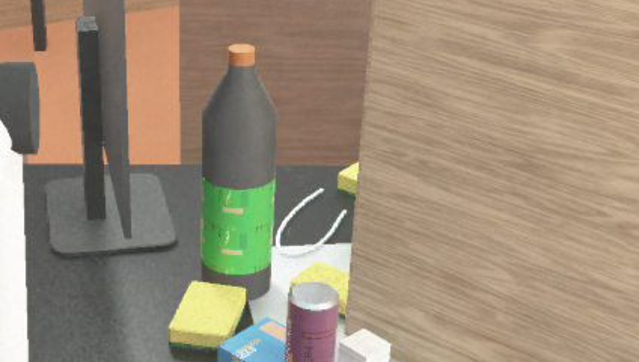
Seen from the camera, of the sponge @ column 207, row 317 and the spot at column 196, row 12 the further one is the spot at column 196, row 12.
The spot at column 193, row 104 is more remote from the camera than the spot at column 369, row 326 by 1.62 meters.
The camera sees the spot at column 457, row 187 at a depth of 1.12 meters.
The distance of the box @ column 256, row 355 from the sponge @ column 207, row 317 is about 0.10 meters.
The z-distance from the camera to the bottle @ column 238, row 178 is 1.26 meters.
Looking through the camera, the box @ column 256, row 355 is about 1.19 meters away.
From the viewpoint of this photo, the spot at column 226, row 338 is 1.23 meters away.
